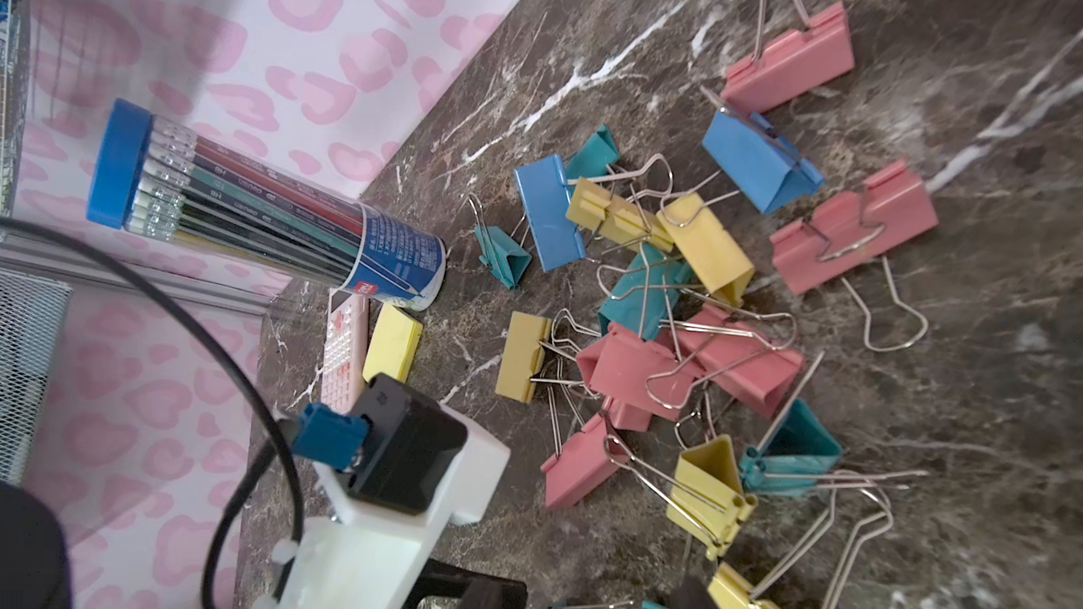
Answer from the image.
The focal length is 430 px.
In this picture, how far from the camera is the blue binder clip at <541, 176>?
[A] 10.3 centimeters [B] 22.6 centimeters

B

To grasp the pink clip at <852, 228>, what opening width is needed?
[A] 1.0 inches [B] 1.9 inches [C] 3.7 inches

A

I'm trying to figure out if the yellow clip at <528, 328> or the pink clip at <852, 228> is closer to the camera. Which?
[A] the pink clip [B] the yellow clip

A

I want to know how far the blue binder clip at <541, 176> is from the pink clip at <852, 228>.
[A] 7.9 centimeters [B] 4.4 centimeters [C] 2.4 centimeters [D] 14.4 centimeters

D

